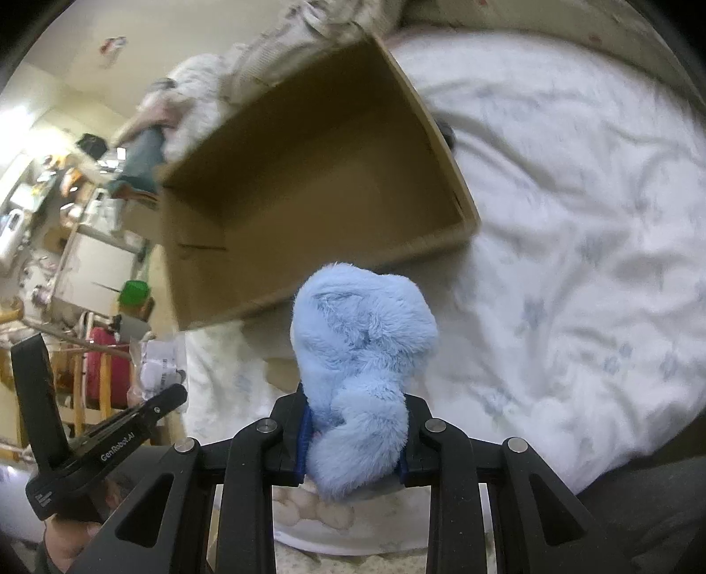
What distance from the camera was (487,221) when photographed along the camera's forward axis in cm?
22.1

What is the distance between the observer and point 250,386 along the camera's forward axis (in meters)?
0.282

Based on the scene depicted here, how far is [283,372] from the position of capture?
0.260 meters

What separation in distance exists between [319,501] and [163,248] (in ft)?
1.006

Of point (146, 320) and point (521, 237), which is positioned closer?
point (521, 237)

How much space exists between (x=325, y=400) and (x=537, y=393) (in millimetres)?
165

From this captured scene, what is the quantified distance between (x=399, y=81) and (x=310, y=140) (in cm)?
15.4

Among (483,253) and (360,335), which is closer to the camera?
(360,335)

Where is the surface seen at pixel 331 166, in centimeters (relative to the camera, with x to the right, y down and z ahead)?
(-2.3, -13.2, 27.8)

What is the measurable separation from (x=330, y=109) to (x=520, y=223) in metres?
0.217

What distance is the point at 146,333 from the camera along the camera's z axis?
1.474m

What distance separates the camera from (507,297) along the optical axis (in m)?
0.193

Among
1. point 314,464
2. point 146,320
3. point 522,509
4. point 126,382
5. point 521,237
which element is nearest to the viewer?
point 522,509

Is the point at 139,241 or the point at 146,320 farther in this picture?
the point at 139,241

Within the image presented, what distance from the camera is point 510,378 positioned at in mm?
170

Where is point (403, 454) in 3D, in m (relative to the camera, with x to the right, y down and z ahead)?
(0.015, 0.048, 0.068)

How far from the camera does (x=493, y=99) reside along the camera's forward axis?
0.246 metres

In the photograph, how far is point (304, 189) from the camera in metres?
0.291

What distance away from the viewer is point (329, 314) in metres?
0.095

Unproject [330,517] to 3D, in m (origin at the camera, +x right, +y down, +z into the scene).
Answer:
(-0.022, 0.218, 0.190)

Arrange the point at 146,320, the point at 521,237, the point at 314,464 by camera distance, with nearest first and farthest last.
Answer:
the point at 314,464, the point at 521,237, the point at 146,320

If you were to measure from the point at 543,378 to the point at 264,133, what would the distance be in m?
0.343

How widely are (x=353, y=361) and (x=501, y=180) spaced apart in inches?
9.52
